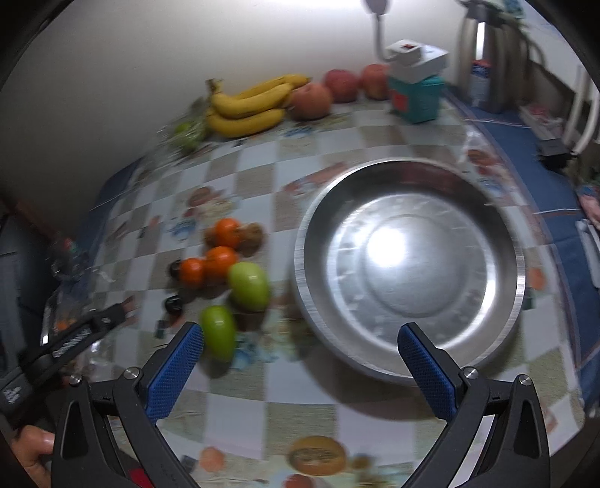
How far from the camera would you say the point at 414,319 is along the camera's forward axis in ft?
0.61

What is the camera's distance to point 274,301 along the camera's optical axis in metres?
0.23

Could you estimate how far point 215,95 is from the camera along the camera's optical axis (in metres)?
0.36

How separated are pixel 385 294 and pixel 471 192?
0.15 metres

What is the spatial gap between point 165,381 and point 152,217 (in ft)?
1.27

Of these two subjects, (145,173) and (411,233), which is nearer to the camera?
(411,233)

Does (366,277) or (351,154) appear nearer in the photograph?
(366,277)

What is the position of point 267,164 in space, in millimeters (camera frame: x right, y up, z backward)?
(-47, 140, -324)

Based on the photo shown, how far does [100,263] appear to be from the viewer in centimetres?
36.0

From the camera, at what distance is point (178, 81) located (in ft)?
1.23

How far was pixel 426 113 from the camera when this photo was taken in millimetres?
280

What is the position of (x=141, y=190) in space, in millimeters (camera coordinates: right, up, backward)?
(-355, 154, -416)

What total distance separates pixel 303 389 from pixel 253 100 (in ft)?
1.44

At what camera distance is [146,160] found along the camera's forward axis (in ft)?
1.66

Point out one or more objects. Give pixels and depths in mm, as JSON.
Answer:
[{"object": "empty steel bowl", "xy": [409, 263], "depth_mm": 209}, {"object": "teal box", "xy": [414, 94], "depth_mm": 249}]

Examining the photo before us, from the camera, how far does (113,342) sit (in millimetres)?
260

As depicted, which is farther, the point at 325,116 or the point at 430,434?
the point at 325,116

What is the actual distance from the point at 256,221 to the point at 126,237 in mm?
300
